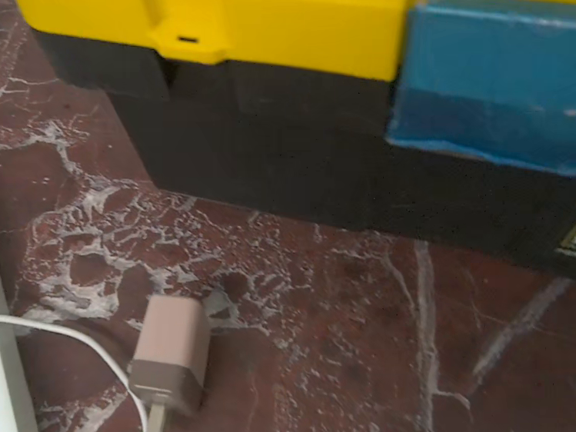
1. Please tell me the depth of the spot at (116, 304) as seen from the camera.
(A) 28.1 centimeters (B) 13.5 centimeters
(A) 28.1 centimeters
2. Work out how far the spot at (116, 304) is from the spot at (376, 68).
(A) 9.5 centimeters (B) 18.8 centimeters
(B) 18.8 centimeters
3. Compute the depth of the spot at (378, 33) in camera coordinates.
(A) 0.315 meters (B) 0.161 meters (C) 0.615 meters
(B) 0.161 meters
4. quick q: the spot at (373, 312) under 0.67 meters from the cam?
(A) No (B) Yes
(B) Yes
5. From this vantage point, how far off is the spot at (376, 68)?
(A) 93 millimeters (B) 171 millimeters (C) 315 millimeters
(B) 171 millimeters
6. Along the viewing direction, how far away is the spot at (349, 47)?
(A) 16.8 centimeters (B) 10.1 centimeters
(A) 16.8 centimeters
